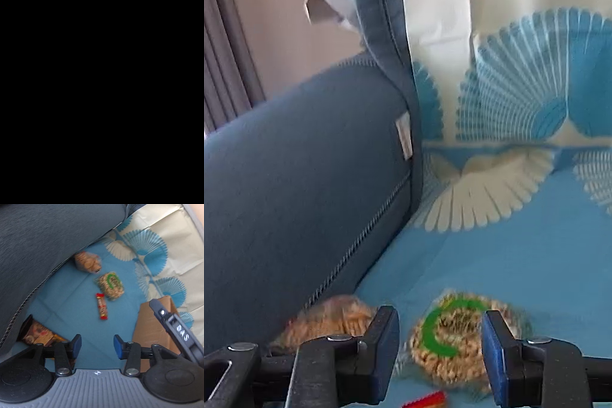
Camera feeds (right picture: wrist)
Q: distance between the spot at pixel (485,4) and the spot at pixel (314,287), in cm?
About 37.1 centimetres, straight-line.
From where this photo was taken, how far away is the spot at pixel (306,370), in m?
About 0.081 metres.
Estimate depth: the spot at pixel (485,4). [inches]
Looks like 19.3 inches.
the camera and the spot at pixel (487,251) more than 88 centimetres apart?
no
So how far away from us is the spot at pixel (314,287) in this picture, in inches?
Estimated at 15.1 inches.
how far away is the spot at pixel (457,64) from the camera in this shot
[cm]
It's roughly 52.3 centimetres from the lens.
